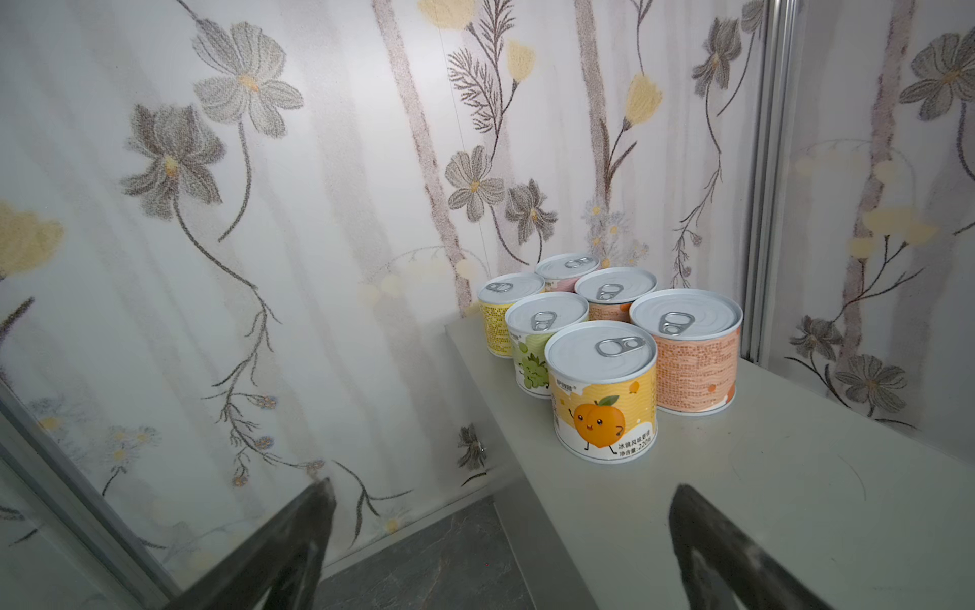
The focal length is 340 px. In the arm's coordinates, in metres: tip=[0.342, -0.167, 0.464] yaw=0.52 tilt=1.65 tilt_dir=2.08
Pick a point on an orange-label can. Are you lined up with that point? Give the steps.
Orange-label can: at (603, 402)
Going straight down, the gripper lands: below the picture
Gap right in the picture: about 0.057 m
Gap up in the picture: about 0.103 m
Picture right, in the arm's axes = (cos(yaw), sin(yaw)) = (cos(0.52), sin(0.52)) = (0.868, 0.497)
Picture up, in the arm's axes = (-sin(yaw), cos(yaw)) = (-0.497, 0.868)
Move = gap right * picture right + gap up * picture up = 0.057 * (0.868, 0.497) + 0.103 * (-0.497, 0.868) = (-0.002, 0.118) m
New position = tip + move = (0.342, -0.167) + (-0.002, 0.118) = (0.340, -0.049) m
Distance to move = sqrt((-0.002)^2 + 0.118^2) = 0.118 m
Lined up (within 0.02 m)? 0.118 >= 0.02, so no
